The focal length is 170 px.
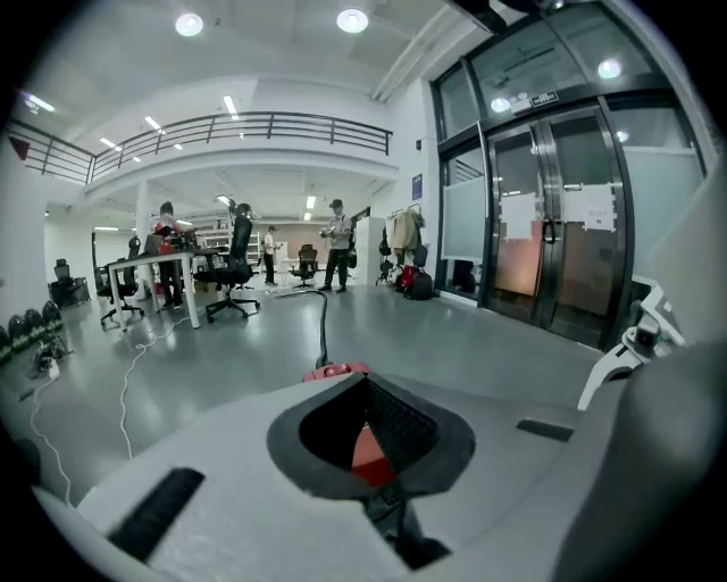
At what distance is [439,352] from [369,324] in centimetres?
72.5

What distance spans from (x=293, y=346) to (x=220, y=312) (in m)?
1.378

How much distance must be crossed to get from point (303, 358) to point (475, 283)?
2579mm

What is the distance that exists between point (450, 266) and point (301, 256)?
3316mm

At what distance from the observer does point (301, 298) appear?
2.537 m

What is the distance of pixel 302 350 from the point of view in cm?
115.0

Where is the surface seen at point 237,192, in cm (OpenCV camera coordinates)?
(-356.5, -277.5, 386.5)

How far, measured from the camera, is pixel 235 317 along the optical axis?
1657 millimetres

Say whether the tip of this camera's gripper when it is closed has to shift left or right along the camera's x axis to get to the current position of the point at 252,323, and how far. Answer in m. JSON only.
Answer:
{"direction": "left", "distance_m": 1.121}

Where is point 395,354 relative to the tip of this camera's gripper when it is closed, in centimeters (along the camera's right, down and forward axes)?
(22.9, 41.1, 106.6)

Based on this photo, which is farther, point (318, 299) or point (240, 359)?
point (318, 299)

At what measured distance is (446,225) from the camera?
2.769m

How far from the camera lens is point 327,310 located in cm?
203.8

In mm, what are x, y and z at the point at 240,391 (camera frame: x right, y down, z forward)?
(-636, 531, 699)

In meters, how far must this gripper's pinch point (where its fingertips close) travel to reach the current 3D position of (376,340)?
1.317

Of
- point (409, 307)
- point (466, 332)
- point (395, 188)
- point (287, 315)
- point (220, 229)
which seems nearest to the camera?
point (466, 332)

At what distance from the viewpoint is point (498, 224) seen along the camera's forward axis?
1.880 meters

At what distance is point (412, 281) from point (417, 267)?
0.298 metres

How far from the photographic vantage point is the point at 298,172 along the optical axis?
3.195 metres

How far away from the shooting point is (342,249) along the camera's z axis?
2.876m

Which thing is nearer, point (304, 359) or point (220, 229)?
point (304, 359)

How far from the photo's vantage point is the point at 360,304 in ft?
7.693

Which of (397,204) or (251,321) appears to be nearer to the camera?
(251,321)

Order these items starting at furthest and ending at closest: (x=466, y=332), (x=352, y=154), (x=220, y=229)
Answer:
(x=352, y=154) → (x=220, y=229) → (x=466, y=332)

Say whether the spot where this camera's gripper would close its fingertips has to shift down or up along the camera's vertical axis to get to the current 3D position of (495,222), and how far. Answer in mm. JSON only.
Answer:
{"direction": "up", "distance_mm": 977}

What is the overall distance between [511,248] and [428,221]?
1.424 m

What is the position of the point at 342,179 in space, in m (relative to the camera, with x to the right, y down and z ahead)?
(-0.510, -2.776, 3.842)
